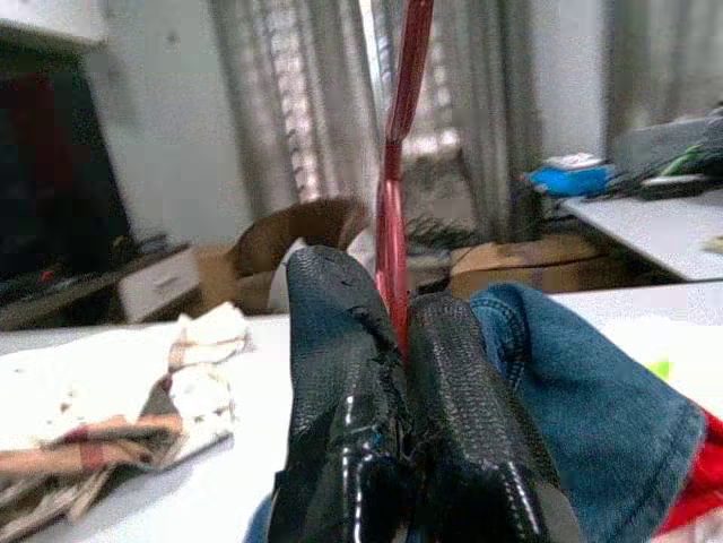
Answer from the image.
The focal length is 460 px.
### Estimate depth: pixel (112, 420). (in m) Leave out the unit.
0.402

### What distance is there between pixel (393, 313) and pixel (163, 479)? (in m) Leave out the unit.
0.408

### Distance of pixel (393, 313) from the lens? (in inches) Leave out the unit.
3.5

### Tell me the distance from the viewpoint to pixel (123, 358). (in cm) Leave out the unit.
51.3

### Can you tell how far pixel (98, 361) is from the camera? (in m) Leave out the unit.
0.503

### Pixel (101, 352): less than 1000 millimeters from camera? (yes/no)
yes

